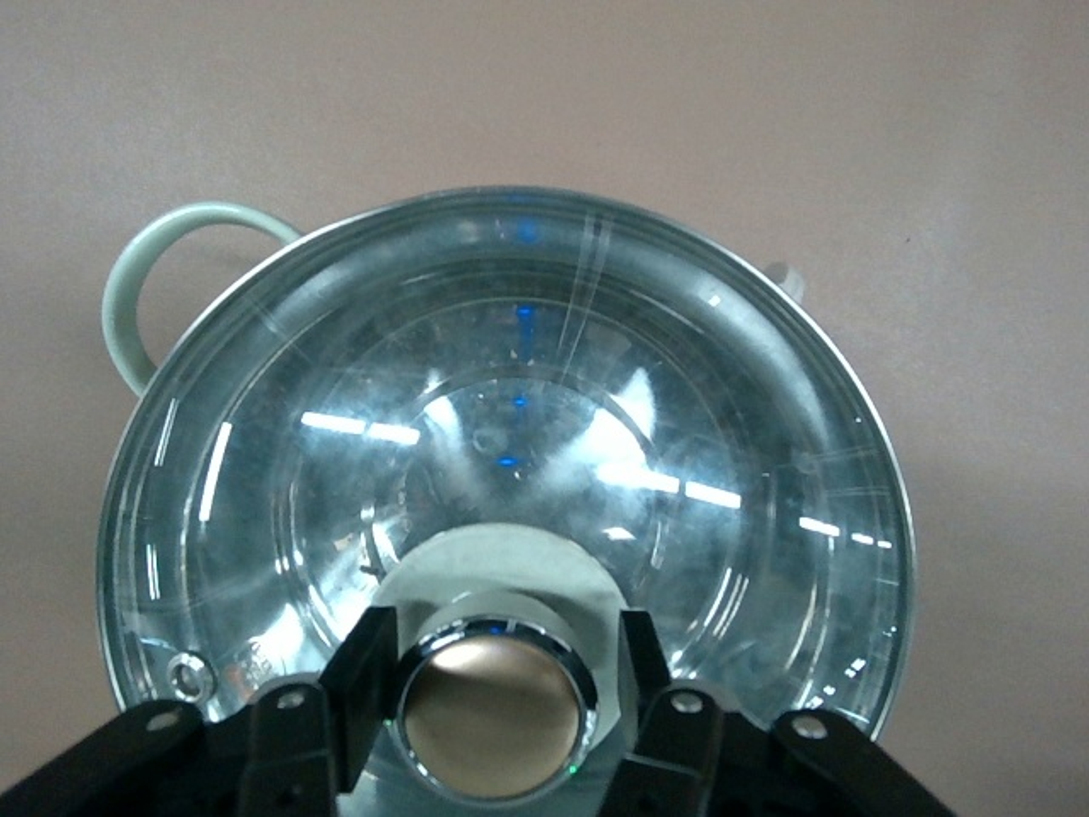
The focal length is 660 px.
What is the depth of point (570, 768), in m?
0.143
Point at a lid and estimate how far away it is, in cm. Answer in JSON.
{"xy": [550, 361], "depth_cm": 22.1}
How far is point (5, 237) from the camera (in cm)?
31.1
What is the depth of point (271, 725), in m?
0.106
